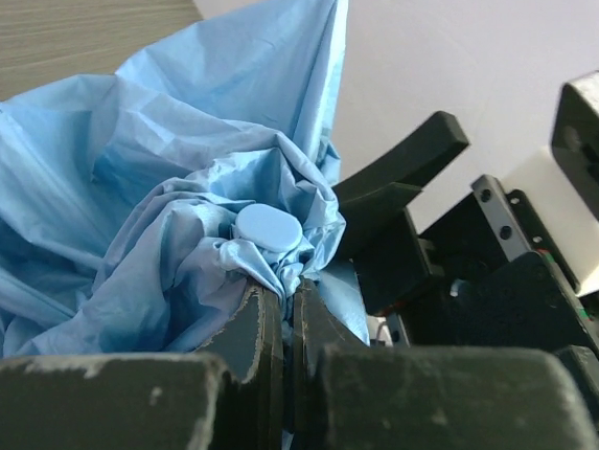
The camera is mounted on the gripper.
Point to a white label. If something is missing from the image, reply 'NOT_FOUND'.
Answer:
NOT_FOUND
